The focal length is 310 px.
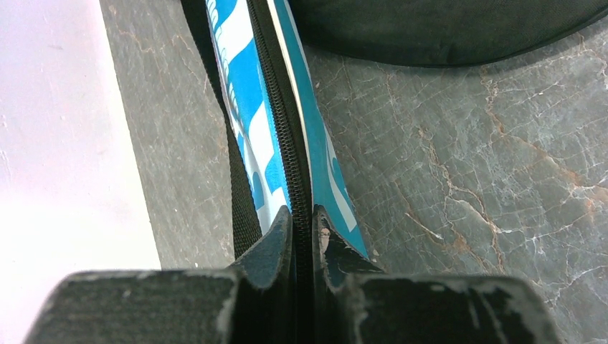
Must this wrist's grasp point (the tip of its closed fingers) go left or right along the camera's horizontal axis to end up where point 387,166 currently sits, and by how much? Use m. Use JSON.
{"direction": "right", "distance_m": 0.067}

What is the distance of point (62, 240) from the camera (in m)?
0.529

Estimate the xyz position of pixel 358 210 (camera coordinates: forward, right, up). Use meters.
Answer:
(0.281, 0.045, -0.034)

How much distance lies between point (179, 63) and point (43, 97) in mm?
307

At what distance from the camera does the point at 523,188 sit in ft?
0.643

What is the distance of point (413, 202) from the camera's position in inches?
9.67

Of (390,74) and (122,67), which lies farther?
(122,67)

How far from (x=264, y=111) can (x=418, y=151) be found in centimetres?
12.8

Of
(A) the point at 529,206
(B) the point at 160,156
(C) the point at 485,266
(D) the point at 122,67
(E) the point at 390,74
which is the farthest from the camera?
(D) the point at 122,67

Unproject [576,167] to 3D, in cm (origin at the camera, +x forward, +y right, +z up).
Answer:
(17.8, 15.5, 0.3)

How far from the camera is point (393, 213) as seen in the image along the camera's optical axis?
0.850 feet

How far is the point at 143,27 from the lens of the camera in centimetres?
50.7

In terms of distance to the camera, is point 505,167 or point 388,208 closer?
point 505,167

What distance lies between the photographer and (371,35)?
0.733 ft

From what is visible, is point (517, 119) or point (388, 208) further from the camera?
point (388, 208)

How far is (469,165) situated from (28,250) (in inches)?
25.45

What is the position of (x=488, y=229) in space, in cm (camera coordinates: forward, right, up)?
(21.3, 12.4, -3.9)

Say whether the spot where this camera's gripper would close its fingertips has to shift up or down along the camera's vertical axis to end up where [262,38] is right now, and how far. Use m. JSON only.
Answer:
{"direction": "up", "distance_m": 0.082}

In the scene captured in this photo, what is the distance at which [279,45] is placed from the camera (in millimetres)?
146

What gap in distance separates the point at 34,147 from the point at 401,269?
62.4 centimetres

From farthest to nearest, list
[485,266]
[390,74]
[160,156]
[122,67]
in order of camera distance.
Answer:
[122,67]
[160,156]
[390,74]
[485,266]

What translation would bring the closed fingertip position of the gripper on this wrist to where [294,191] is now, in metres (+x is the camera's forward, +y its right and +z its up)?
(-0.024, -0.004, 0.011)

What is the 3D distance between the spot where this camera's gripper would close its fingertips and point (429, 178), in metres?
0.127

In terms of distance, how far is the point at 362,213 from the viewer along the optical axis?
0.279 metres

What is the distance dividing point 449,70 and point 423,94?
0.023 m

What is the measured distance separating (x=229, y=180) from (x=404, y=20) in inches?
11.26

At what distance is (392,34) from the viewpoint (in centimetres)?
21.3
